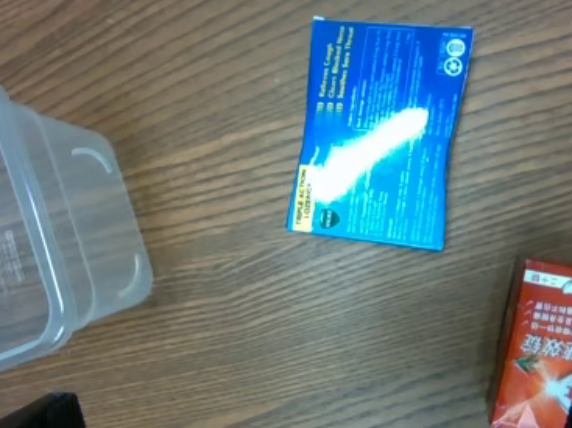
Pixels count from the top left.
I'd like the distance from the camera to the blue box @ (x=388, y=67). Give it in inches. Looks like 10.0 inches.
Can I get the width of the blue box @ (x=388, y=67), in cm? It's about 7.4 centimetres across.
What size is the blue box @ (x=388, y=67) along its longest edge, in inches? I'd guess 4.3 inches.
